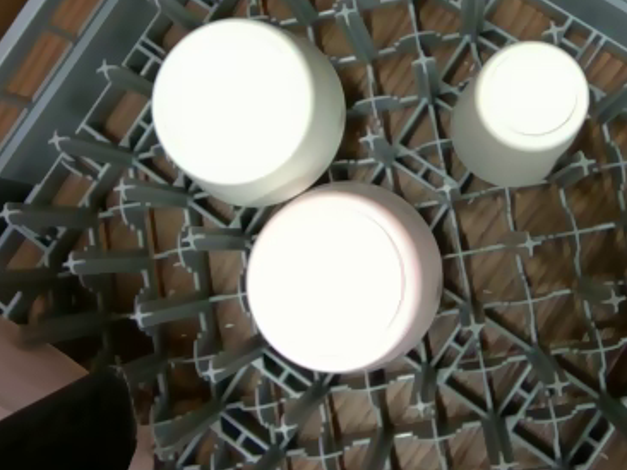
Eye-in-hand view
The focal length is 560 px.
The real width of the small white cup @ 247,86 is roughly 0.11 meters.
